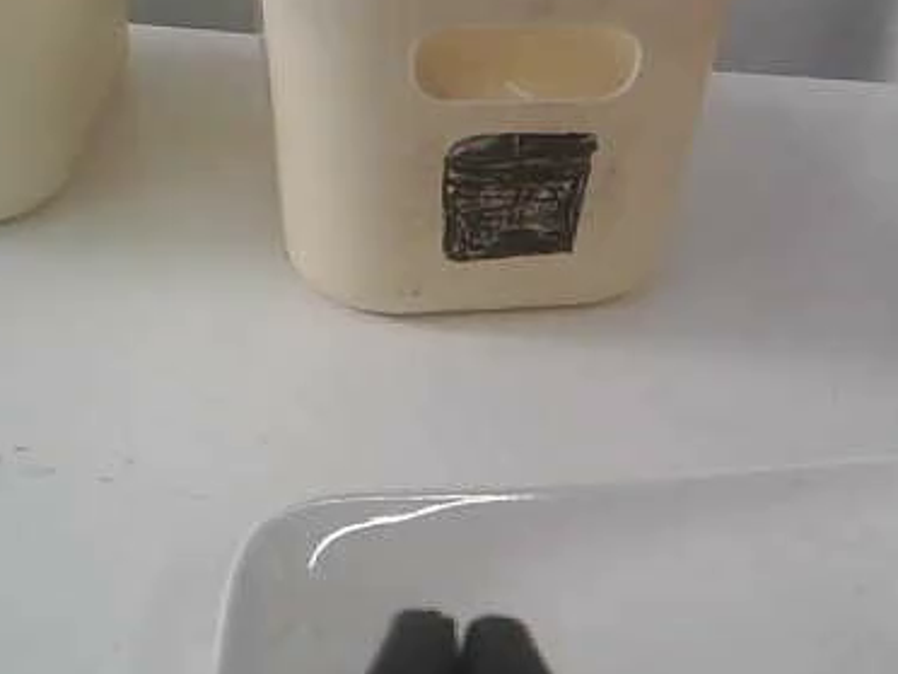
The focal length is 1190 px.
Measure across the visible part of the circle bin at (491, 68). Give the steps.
True size ≈ 15.3 cm
Edge pixels: (271, 78), (706, 78)
Size in pixels = 706 − 271 = 435 px
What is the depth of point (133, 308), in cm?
48.2
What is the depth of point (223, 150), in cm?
60.4
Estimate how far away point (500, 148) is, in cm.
42.4
